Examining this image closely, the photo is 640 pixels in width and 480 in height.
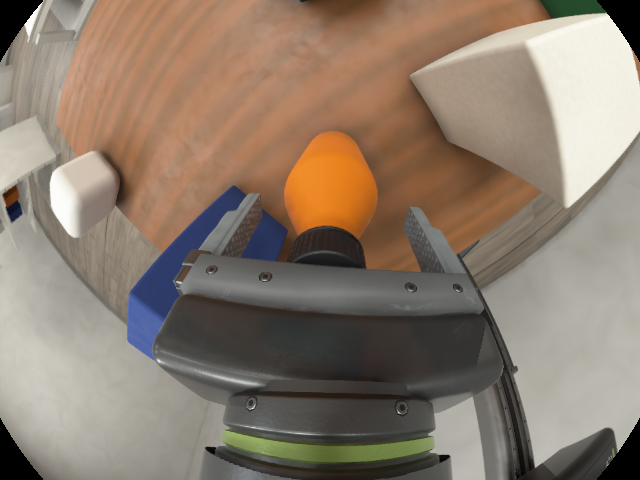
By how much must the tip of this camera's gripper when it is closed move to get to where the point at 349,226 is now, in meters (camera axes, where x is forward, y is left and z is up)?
(-0.057, -0.003, -0.016)

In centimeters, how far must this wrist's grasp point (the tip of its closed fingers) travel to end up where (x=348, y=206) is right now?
5.1

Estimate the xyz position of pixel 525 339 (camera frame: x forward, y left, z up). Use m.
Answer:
(0.890, -1.348, -0.653)

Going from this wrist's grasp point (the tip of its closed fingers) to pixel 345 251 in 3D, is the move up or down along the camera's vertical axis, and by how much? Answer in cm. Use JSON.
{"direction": "down", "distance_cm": 2.6}

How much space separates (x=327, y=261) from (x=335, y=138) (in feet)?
0.49

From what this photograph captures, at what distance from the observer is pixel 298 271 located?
76 mm

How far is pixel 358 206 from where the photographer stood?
0.384ft

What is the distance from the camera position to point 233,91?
0.22 metres

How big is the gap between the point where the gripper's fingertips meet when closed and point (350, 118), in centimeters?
14.9

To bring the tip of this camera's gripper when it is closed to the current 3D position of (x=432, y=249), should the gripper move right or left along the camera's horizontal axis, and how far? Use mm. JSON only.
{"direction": "right", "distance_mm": 53}

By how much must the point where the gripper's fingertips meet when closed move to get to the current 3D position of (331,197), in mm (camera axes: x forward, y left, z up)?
(-50, 5, 0)

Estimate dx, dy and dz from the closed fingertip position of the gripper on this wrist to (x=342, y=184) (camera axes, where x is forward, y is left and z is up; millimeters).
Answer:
(-44, -1, 8)

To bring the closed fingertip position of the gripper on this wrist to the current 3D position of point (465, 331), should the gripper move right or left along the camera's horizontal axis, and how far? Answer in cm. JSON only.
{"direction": "right", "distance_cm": 3.5}

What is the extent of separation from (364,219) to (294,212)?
40 mm

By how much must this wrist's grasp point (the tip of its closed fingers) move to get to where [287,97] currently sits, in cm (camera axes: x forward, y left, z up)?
(6.6, 5.1, 15.2)

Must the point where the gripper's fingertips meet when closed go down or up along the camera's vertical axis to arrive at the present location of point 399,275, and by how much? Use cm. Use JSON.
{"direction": "down", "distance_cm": 3.5}

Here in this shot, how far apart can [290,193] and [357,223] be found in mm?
49

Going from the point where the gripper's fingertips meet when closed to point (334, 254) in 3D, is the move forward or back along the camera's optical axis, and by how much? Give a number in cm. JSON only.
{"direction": "back", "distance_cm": 8.4}

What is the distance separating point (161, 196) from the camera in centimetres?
31.9

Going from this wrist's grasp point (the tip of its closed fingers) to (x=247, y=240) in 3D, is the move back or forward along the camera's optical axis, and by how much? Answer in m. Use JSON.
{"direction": "back", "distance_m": 0.026}
